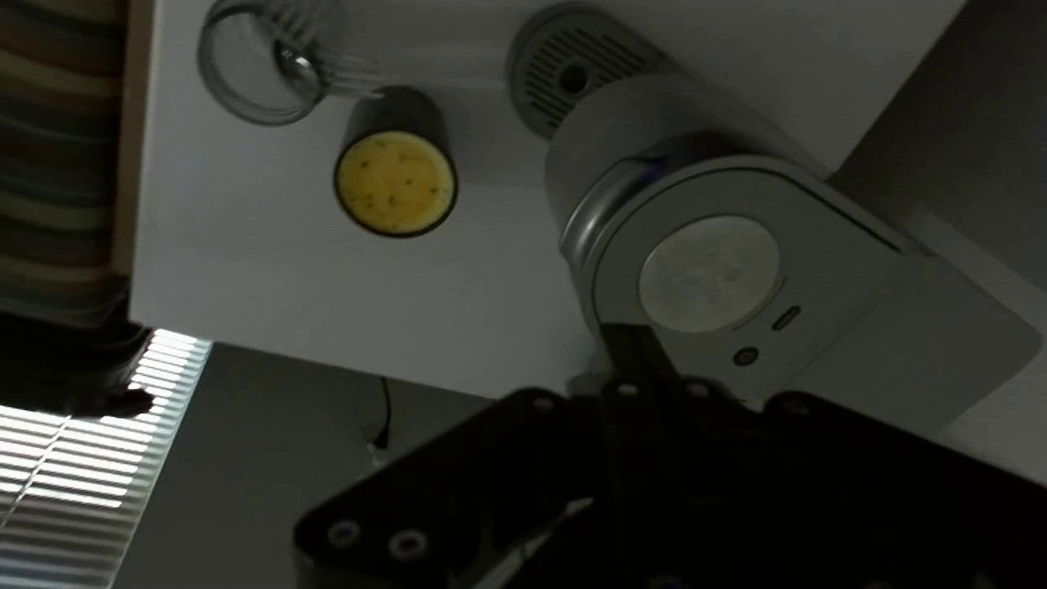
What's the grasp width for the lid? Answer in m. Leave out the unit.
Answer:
0.063
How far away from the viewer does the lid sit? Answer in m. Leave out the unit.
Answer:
0.260
